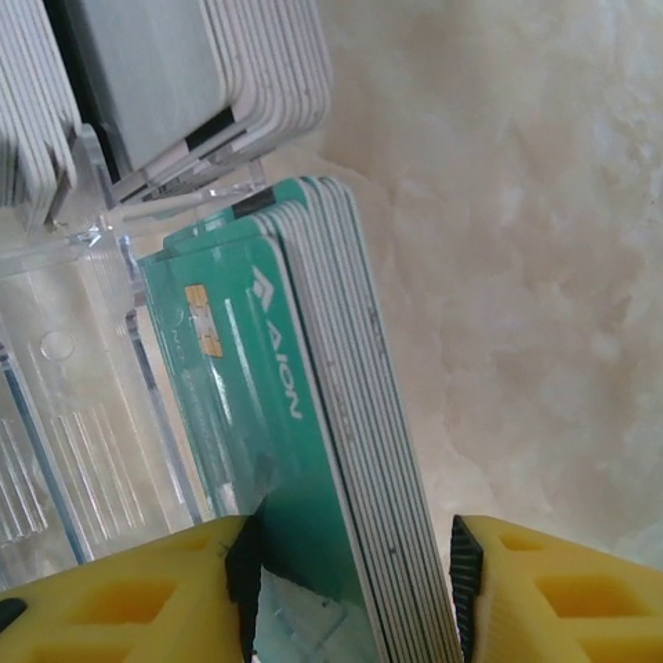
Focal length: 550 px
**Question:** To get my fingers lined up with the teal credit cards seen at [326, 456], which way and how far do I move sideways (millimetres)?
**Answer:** Left by 4mm.

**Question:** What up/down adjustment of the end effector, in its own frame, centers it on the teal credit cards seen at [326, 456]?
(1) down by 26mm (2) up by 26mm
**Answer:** (2) up by 26mm

